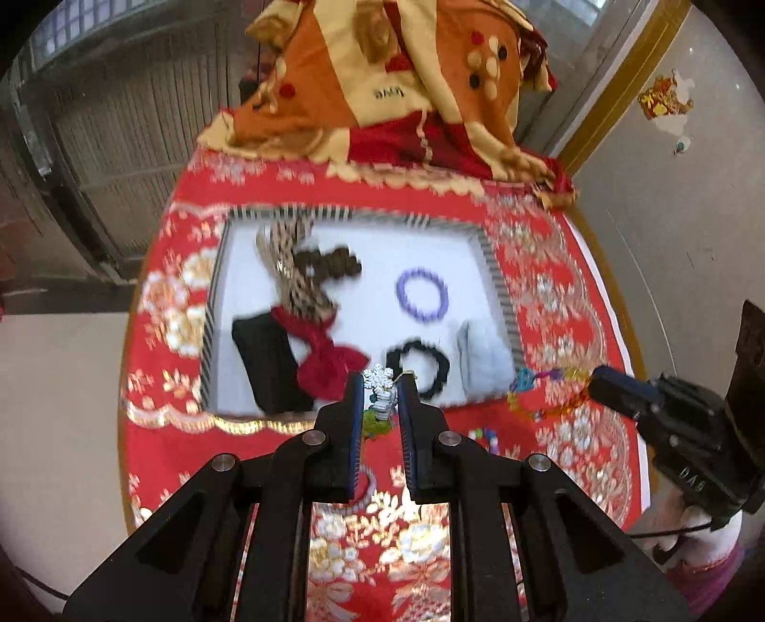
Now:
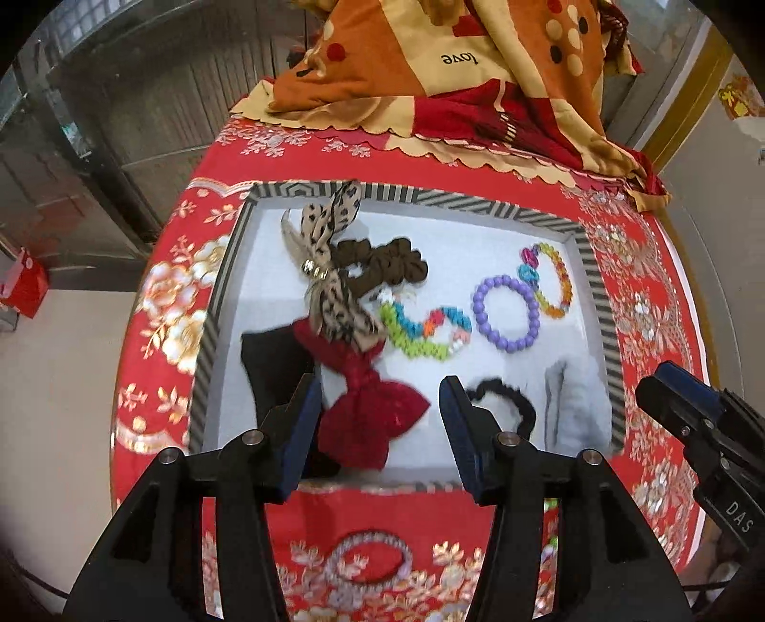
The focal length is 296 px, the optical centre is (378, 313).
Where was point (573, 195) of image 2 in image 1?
[481, 202]
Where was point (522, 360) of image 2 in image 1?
[437, 325]
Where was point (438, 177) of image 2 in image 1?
[367, 198]
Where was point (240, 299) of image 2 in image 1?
[225, 295]
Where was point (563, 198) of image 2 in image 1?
[472, 206]
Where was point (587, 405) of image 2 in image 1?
[490, 354]
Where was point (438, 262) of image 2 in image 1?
[369, 260]
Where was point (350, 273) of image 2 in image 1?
[307, 271]
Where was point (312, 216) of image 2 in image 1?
[279, 232]
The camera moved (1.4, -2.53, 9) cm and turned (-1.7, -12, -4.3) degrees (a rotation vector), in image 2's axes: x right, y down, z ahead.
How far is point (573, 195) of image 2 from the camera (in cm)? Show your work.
Same point in image 1: (481, 202)
Lens distortion: too large to triangulate
Depth ≈ 31.9 cm
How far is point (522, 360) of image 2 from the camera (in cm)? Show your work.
Same point in image 1: (437, 325)
Lens distortion: too large to triangulate
Depth ≈ 22.1 cm
